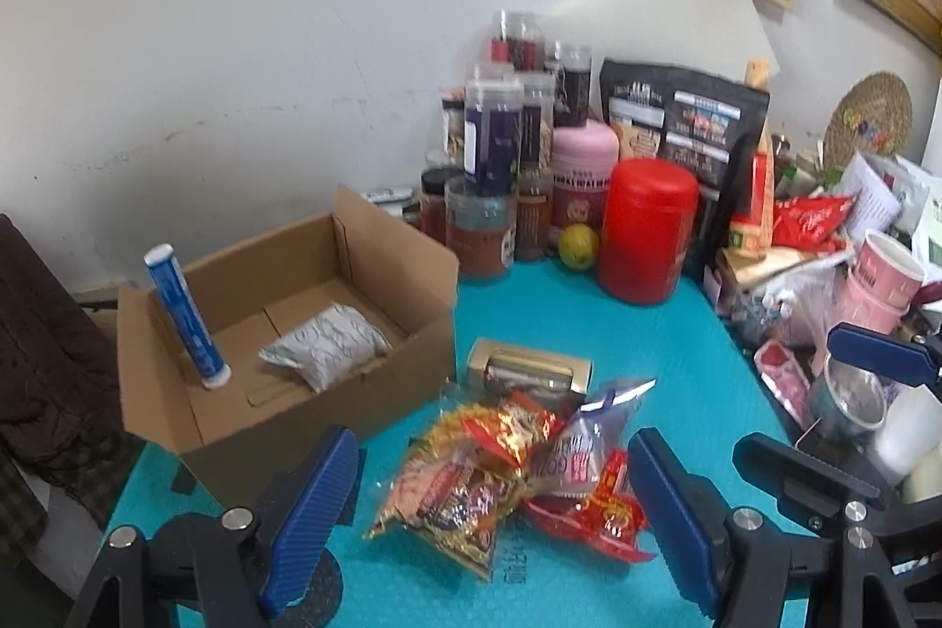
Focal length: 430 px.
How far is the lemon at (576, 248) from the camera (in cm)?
54.5
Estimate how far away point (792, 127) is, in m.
0.60
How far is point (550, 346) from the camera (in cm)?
43.1
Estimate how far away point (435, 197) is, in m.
0.51
